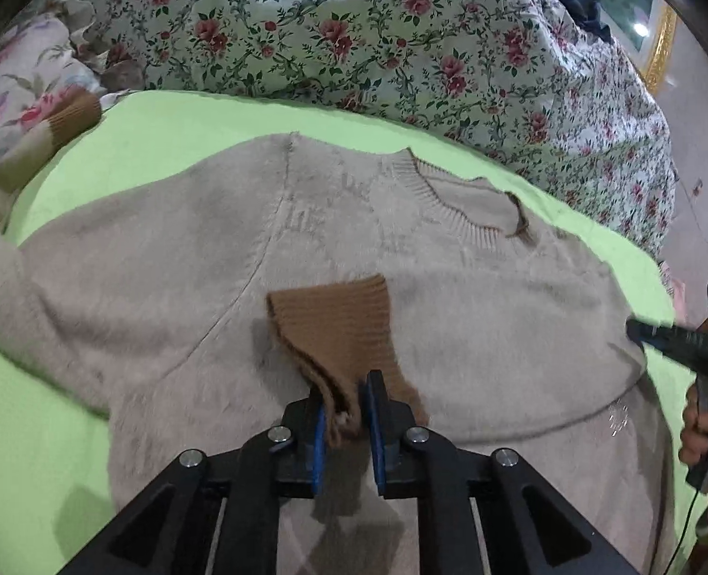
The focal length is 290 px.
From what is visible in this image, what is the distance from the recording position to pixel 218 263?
15.2 centimetres

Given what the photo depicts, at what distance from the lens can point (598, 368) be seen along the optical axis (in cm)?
20.3

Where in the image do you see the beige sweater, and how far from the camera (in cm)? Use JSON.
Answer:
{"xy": [210, 287], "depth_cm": 14.3}

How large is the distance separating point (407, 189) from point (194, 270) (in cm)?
18.1

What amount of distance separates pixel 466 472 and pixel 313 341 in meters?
0.09

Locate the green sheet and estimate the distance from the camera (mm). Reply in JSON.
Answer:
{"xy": [172, 121], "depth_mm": 235}

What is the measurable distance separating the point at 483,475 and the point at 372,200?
194 mm

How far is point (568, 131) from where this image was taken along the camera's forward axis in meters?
0.32

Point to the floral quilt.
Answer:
(400, 45)

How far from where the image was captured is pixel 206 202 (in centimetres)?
17.4

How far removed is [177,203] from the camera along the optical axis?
0.17 m

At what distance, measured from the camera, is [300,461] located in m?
0.07

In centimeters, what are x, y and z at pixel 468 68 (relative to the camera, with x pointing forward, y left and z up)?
(27.6, -14.5, 28.1)

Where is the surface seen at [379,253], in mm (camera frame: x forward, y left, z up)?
(188, -17, 22)

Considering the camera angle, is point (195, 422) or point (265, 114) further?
point (265, 114)

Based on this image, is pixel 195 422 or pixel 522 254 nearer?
pixel 195 422

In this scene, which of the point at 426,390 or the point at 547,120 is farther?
the point at 547,120

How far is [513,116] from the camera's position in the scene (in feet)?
1.04

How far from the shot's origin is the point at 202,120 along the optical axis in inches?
9.78

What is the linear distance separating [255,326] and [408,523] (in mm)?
121
